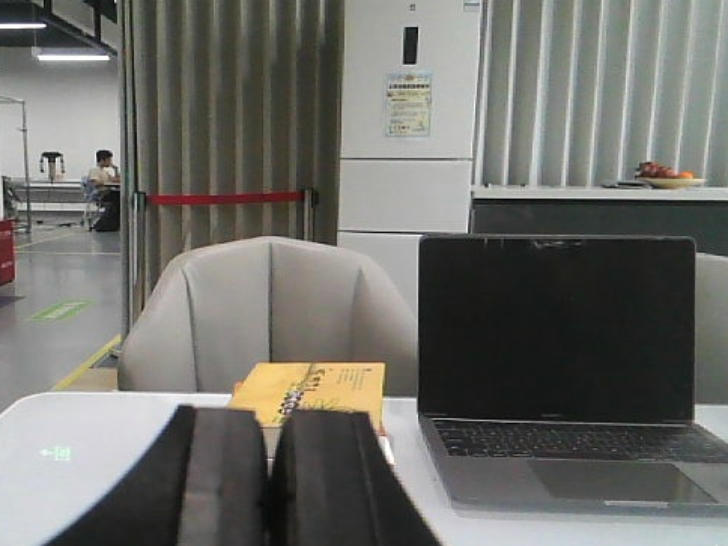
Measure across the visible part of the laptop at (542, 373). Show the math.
Actual size ≈ 29.6 cm
Edge pixels: (420, 373), (694, 373)
Apparent size = 694 - 420 = 274 px
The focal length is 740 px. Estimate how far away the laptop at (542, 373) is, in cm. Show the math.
Distance = focal length × actual size / apparent size = 740 × 29.6 / 274 = 79.9 cm
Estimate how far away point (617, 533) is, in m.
0.586
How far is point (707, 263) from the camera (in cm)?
111.7
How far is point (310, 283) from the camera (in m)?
1.201
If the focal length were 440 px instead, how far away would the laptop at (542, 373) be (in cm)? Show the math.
Distance = focal length × actual size / apparent size = 440 × 29.6 / 274 = 47.5 cm
